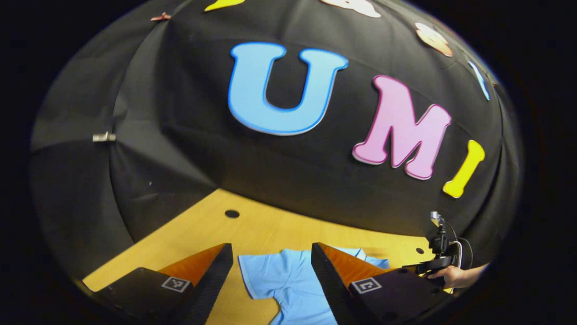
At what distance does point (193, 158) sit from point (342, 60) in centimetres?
62.1

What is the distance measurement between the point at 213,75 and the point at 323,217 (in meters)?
0.68

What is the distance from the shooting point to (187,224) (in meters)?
0.39

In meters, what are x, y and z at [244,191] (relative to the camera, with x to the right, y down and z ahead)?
(-0.166, 0.124, 0.596)

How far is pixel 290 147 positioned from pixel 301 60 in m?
0.29

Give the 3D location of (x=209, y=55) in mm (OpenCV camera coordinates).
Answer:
(-243, -405, 386)

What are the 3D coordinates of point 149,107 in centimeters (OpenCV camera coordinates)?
(-53.5, -25.8, 44.1)

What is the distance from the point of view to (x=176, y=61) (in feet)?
1.32

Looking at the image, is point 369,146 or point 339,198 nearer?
point 369,146

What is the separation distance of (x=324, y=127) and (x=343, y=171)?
15.9cm

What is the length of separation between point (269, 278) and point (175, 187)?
1.768ft

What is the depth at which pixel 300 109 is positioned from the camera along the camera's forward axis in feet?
1.38

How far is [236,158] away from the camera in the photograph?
52.4cm

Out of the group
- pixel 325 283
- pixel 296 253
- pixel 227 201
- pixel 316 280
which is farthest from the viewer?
pixel 227 201

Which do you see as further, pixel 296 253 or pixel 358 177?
pixel 358 177

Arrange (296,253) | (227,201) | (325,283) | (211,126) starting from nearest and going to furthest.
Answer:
(325,283), (296,253), (211,126), (227,201)

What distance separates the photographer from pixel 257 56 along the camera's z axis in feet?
1.23

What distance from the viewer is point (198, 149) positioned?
0.53 metres

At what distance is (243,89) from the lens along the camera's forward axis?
1.371 ft

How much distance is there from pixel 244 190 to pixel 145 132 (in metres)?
0.48

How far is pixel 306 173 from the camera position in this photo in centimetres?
50.8

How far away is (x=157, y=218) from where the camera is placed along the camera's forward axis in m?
0.45

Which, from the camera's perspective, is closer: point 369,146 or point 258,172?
point 369,146
